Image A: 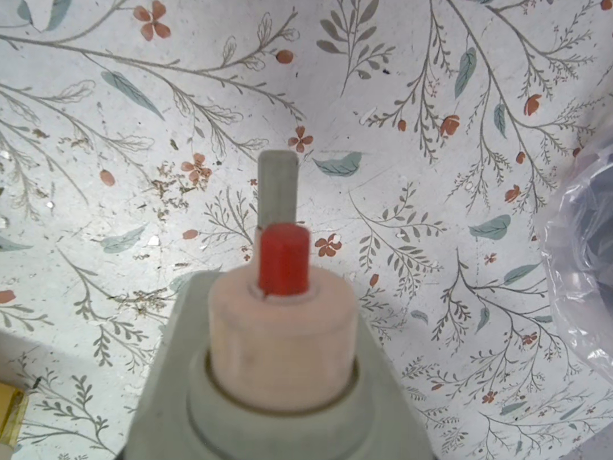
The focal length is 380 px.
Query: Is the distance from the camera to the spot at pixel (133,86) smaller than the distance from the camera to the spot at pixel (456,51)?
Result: Yes
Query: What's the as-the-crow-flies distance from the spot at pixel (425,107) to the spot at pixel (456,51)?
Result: roughly 28 millimeters
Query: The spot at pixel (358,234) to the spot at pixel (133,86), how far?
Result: 144 millimeters
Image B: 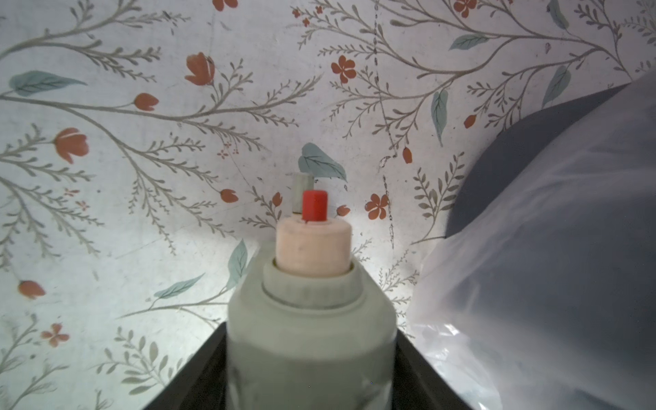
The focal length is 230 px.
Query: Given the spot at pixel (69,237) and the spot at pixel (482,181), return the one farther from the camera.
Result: The spot at pixel (482,181) is the more distant one.
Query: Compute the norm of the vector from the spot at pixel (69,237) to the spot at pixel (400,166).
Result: My estimate is 193 millimeters.
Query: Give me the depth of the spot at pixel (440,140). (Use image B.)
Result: 152 millimeters, roughly.
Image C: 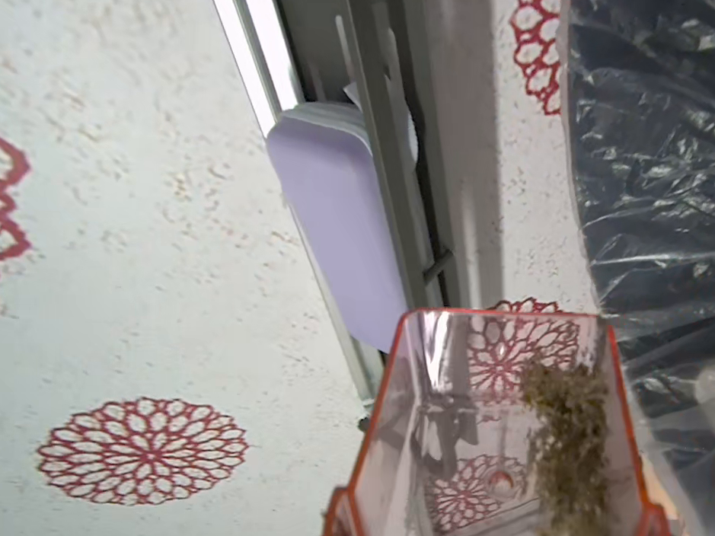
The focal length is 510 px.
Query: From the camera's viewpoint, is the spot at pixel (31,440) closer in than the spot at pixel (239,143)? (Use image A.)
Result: No
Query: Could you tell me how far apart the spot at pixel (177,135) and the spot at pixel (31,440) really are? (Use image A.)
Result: Around 223 millimeters, point to point.
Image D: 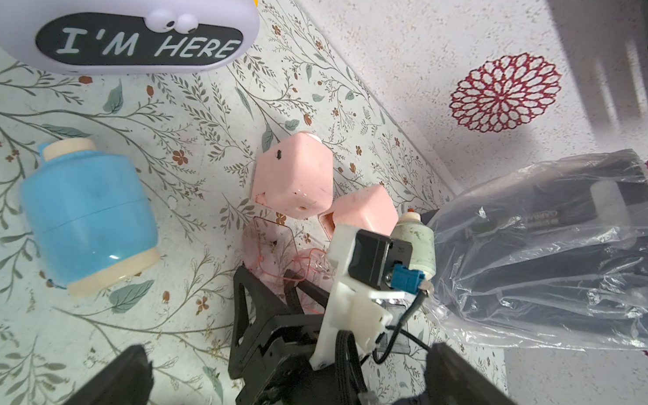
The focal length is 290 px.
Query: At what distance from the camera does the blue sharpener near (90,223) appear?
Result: The blue sharpener near (90,223) sits about 135 millimeters away.
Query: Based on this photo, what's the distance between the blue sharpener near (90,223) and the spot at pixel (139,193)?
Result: Best guess: 34 millimeters.
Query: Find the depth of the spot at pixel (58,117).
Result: It's 196 millimeters away.
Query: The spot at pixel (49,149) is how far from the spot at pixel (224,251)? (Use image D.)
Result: My estimate is 154 millimeters.
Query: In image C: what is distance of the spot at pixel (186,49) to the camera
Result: The depth is 336 millimeters.
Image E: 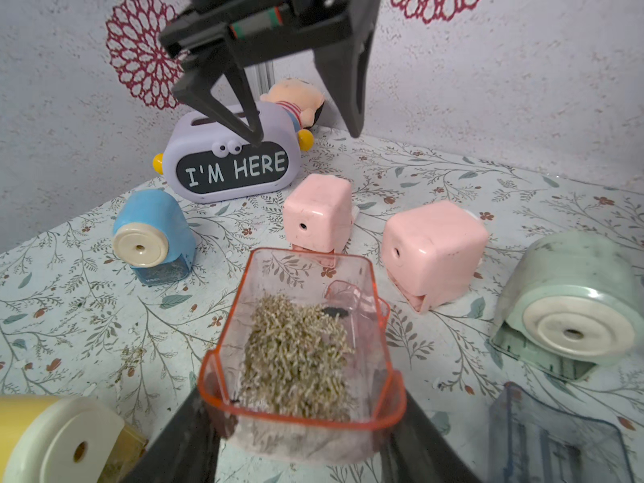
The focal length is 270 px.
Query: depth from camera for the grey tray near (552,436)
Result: 193 millimeters, roughly.
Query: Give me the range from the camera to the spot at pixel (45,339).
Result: About 248 millimeters.
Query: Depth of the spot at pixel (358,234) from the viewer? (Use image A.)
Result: Roughly 238 millimeters.
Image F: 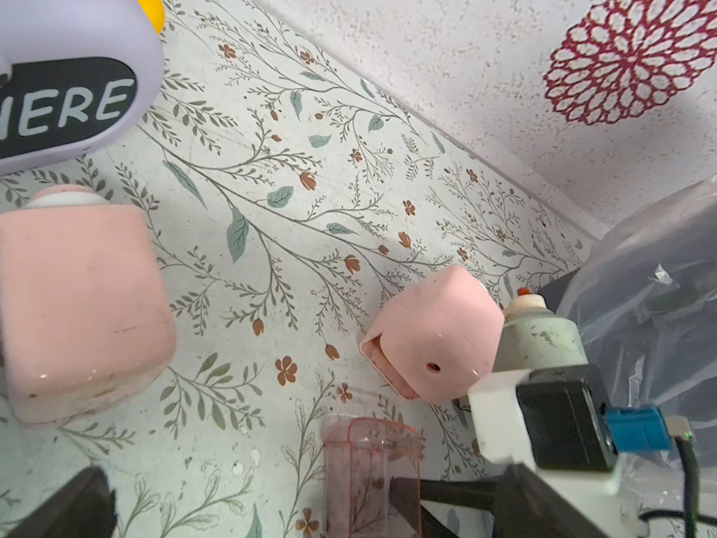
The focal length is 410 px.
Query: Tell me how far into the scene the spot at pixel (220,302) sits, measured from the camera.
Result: Estimated at 242 millimeters.
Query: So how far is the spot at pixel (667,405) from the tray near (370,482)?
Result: About 230 millimeters, straight-line.
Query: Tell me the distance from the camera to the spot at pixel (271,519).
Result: About 215 millimeters.
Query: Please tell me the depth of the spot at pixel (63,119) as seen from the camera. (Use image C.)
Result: 356 millimeters or so.
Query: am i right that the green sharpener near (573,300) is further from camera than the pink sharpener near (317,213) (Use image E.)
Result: No
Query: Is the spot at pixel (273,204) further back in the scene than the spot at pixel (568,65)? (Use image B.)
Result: No
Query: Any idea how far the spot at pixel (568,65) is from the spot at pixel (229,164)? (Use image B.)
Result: That's roughly 240 millimeters.
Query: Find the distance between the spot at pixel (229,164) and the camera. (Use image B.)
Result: 131 millimeters or so.
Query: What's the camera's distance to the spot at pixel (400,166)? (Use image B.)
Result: The camera is 149 millimeters from the spot at pixel (400,166).
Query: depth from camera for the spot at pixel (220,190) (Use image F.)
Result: 272 millimeters, roughly.
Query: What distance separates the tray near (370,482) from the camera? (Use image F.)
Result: Roughly 258 millimeters from the viewpoint.
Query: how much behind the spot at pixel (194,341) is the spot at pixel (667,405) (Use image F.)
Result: About 104 millimeters further away.
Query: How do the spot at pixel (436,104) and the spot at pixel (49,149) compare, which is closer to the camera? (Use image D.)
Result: Should be the spot at pixel (49,149).
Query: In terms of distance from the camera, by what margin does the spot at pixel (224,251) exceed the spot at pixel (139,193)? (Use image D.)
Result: 105 millimeters farther.
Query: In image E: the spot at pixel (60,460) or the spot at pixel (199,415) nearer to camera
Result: Pretty sure it's the spot at pixel (199,415).
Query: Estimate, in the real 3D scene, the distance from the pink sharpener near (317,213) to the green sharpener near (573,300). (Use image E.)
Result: The distance is about 179 millimeters.
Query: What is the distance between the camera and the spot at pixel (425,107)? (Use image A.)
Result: Around 210 millimeters.
